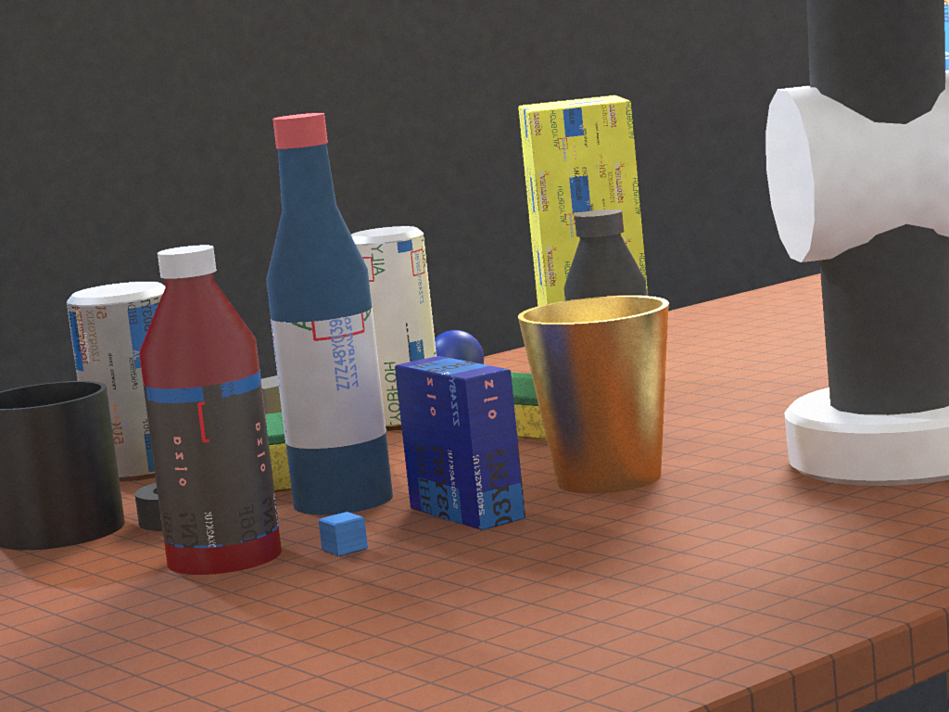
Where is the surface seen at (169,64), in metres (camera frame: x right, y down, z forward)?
(-0.266, -0.254, 1.887)

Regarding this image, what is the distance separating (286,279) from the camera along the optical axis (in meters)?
1.249

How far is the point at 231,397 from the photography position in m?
1.155

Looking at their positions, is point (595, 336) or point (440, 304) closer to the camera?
point (595, 336)

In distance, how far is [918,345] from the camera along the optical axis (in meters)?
1.213

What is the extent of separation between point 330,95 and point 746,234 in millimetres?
565

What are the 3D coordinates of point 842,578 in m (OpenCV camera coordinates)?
(0.177, 0.107, 1.044)

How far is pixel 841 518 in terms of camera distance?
114.9 centimetres

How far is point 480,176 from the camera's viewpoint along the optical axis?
2113 mm

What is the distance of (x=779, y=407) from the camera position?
1.429 metres

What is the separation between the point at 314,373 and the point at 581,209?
29.3 cm

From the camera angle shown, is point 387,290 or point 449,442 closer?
point 449,442

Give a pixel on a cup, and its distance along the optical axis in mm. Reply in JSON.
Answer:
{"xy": [601, 388], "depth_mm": 1234}

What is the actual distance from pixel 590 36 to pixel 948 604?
4.197 ft

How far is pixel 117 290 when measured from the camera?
4.631 ft

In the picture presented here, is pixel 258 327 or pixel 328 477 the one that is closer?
pixel 328 477

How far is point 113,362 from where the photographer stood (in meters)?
1.392

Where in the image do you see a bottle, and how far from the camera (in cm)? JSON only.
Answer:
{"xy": [207, 424], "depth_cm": 115.2}

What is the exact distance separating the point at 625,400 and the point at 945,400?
0.181 metres
